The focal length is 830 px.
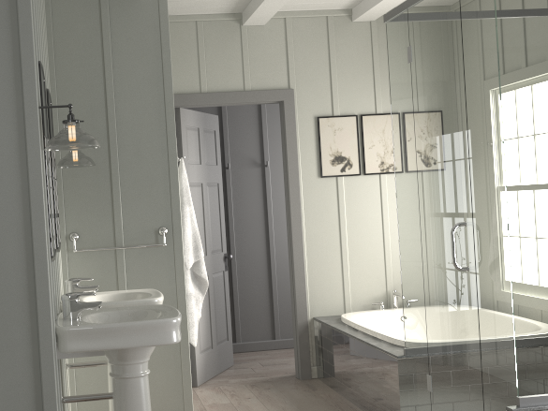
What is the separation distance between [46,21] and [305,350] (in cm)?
307

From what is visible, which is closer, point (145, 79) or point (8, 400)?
point (8, 400)

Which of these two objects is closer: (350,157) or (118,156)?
(118,156)

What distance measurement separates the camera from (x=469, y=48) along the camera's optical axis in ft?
12.4

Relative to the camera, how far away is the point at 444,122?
4058 millimetres

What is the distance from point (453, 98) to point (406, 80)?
571mm

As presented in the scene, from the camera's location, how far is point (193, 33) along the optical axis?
614cm

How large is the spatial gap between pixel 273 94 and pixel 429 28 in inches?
87.8

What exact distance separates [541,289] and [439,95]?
106 centimetres

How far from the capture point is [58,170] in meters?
4.91

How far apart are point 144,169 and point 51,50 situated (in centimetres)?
92

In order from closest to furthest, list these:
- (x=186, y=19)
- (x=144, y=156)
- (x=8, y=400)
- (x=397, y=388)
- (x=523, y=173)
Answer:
(x=8, y=400) < (x=523, y=173) < (x=397, y=388) < (x=144, y=156) < (x=186, y=19)

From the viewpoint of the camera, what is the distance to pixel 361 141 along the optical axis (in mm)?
6432

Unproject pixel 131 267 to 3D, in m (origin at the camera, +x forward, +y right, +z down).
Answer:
(5.02, -0.87, 0.38)

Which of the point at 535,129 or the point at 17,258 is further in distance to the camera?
the point at 535,129

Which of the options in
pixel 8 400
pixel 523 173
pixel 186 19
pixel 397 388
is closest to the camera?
pixel 8 400

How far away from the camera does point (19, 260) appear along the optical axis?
10.4ft

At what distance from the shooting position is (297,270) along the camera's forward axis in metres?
6.29

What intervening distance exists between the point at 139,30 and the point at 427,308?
2.37 metres

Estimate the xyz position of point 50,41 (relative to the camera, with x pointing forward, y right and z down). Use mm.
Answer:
(4902, -1349, -993)

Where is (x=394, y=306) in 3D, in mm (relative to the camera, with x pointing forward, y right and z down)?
(6407, 905, 767)

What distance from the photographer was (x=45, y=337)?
3.18 meters

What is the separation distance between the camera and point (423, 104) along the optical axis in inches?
168
